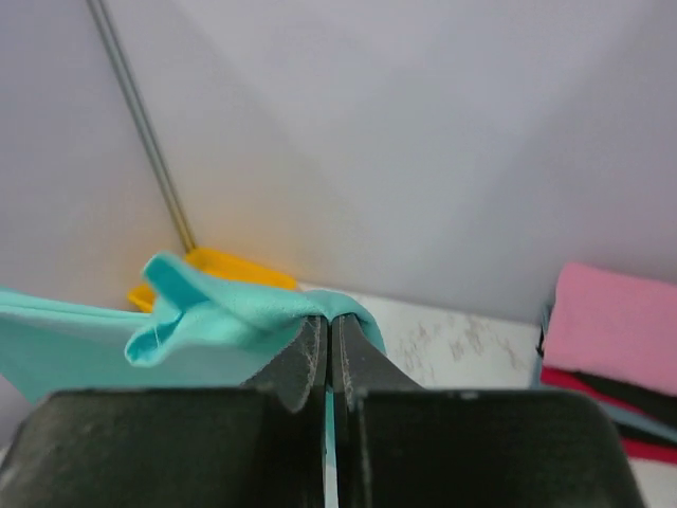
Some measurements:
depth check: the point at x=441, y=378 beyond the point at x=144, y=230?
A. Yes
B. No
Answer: B
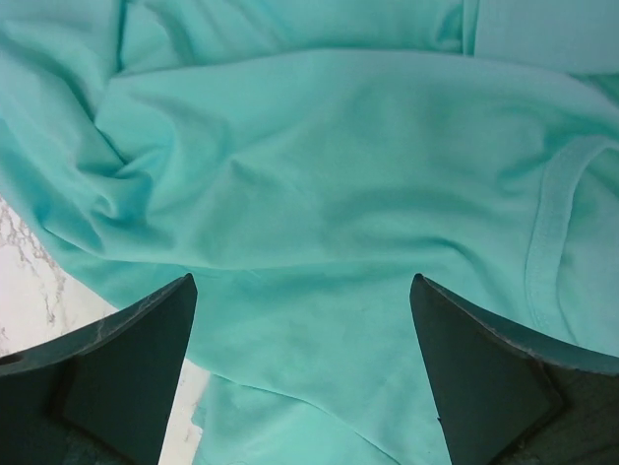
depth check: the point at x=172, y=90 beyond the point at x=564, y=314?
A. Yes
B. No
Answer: A
